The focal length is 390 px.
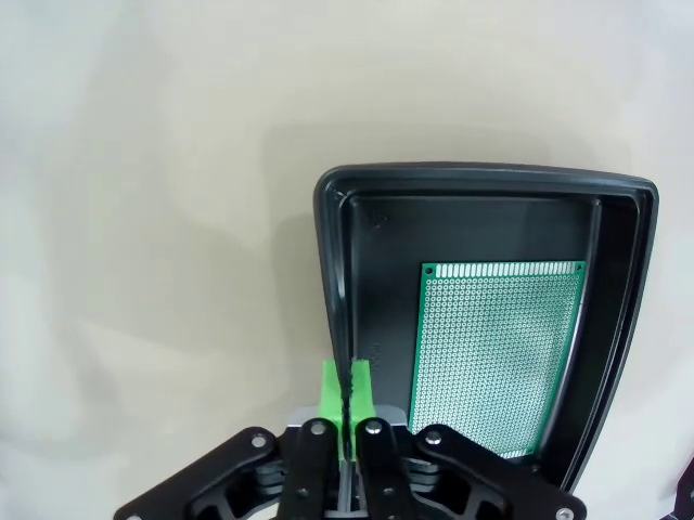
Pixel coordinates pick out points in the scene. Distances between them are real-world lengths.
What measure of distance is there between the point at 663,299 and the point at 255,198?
223 millimetres

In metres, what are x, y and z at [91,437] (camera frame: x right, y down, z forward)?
(-0.152, 0.103, 0.182)

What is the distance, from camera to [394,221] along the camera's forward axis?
0.15 m

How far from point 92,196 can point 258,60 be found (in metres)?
0.09

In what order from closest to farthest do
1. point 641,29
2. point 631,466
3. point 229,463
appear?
point 229,463 → point 641,29 → point 631,466

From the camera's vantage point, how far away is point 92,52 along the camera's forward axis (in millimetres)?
120

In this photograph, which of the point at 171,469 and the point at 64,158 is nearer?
the point at 64,158

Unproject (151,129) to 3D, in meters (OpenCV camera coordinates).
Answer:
(-0.077, -0.053, 0.134)

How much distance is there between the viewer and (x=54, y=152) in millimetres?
132

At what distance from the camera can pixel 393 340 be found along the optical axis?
0.548 ft

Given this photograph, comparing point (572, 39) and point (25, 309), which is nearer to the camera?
point (572, 39)

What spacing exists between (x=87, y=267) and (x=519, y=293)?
19.5 cm

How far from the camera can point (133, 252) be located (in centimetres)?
14.9

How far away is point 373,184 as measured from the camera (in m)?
0.11

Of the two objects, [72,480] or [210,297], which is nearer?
[210,297]

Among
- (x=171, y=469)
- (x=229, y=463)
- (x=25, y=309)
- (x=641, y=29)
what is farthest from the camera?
(x=171, y=469)

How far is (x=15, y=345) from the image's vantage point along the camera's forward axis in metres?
0.16

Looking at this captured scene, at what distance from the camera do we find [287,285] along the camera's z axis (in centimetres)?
15.7

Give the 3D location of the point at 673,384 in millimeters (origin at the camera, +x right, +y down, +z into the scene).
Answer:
(230, 84, 196)

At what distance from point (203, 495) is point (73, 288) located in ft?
0.42

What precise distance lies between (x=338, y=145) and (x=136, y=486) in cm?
23.5

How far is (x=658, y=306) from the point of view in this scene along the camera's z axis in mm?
173

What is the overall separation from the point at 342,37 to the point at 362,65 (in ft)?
0.04
